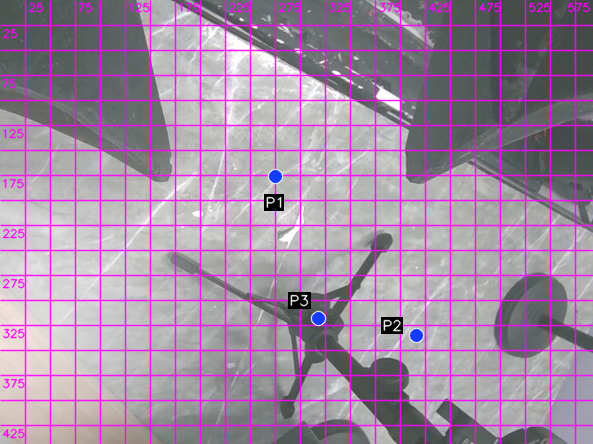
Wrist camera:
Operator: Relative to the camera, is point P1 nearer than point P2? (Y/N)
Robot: Y
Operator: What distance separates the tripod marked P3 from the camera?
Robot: 30.7 centimetres
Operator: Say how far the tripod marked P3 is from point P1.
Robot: 11.8 centimetres
